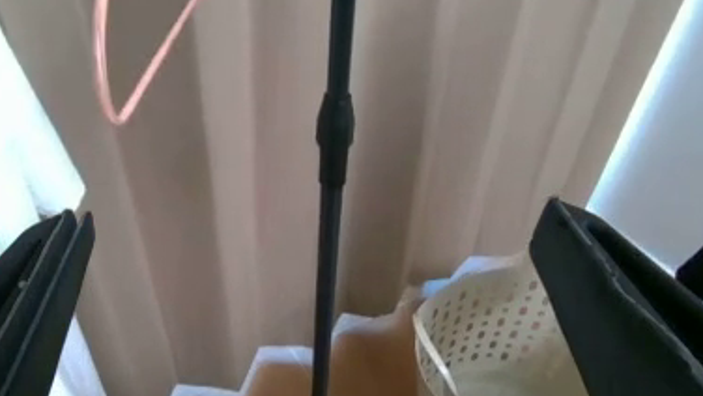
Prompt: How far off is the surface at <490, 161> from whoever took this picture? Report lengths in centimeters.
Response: 127.0 cm or so.

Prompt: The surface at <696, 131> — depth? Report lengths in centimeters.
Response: Maybe 133.4 cm.

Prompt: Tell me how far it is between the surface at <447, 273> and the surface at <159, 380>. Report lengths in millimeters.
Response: That's roughly 708 mm.

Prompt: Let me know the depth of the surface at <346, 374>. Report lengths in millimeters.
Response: About 1309 mm.

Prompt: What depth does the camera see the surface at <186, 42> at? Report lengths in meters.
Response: The depth is 0.756 m.

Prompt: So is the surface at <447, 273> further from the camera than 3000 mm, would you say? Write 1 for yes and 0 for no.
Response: 0

